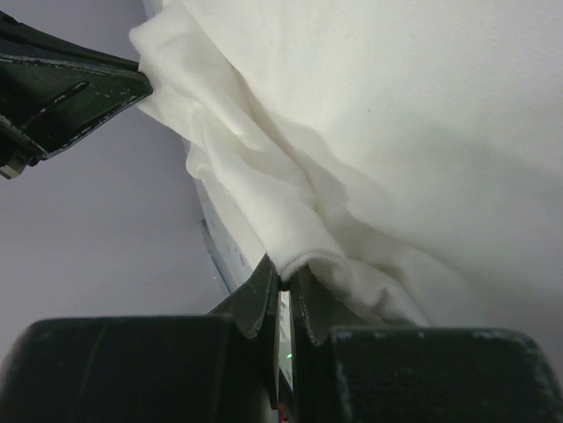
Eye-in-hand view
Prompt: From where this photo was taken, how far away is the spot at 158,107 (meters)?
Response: 0.226m

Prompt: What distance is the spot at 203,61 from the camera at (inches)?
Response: 6.5in

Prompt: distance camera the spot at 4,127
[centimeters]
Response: 20.9cm

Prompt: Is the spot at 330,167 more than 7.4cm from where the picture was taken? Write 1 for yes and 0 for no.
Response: 1

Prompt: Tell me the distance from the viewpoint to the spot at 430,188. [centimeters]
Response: 8.2cm

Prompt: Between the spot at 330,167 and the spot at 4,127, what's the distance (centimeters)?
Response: 20.5cm

